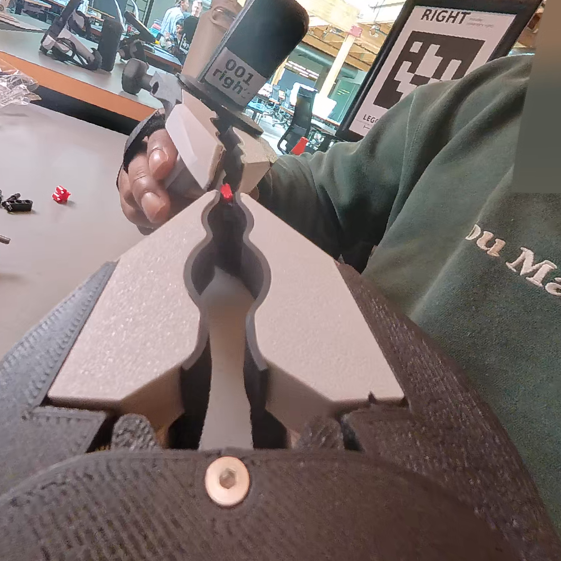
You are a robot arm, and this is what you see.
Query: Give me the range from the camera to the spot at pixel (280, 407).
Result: 3.0 inches
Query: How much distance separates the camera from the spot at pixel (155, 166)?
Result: 7.1 inches
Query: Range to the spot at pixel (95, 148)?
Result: 19.8 inches
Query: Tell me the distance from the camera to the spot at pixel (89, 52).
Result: 26.8 inches
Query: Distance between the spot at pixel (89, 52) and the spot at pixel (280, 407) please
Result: 35.2 inches
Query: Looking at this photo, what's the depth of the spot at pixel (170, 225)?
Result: 4.2 inches
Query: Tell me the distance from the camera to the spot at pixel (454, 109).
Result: 13.1 inches
